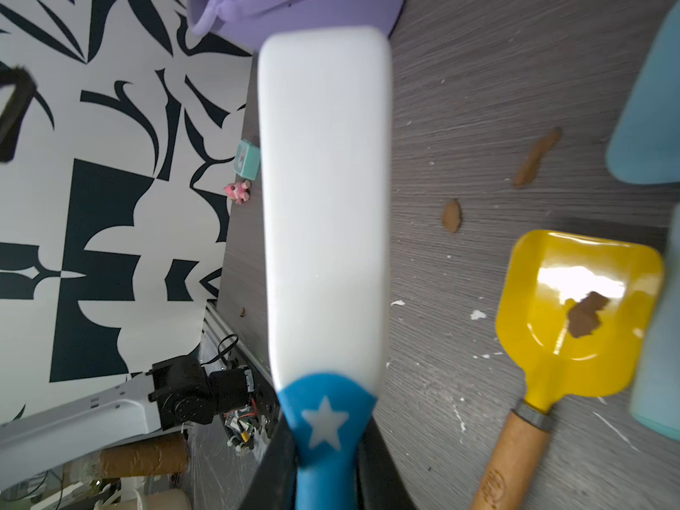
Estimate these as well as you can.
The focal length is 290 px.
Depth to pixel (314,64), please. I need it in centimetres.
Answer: It's 6.7 cm away.
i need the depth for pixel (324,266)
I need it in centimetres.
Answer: The camera is 7.3 cm from pixel (324,266).
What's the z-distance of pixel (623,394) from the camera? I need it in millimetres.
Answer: The depth is 164 mm.
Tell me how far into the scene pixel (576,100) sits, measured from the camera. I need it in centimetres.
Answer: That's 18.9 cm.
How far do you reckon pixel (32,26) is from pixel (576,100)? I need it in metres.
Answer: The distance is about 0.770 m.
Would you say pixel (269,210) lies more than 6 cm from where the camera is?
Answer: yep
